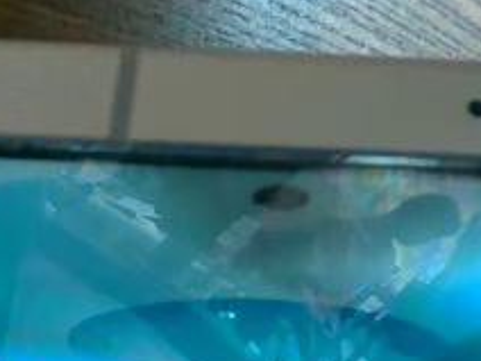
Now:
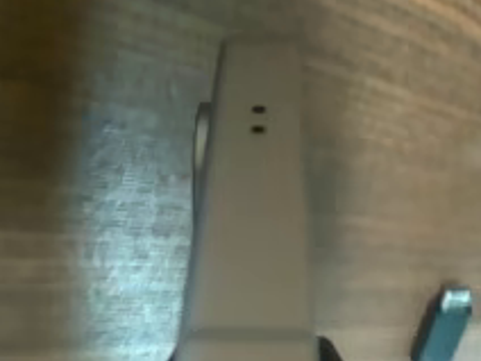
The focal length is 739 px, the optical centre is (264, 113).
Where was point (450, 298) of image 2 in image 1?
hidden
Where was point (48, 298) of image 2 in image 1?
hidden
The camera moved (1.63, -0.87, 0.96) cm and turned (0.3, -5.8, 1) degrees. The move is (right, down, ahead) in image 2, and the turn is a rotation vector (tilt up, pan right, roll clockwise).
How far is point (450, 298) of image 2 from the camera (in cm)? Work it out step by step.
Same point in image 1: hidden, so can't triangulate
Estimated depth ≈ 20.4 cm
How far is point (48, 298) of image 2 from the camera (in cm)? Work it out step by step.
Same point in image 1: hidden, so can't triangulate
Estimated depth ≈ 12.1 cm
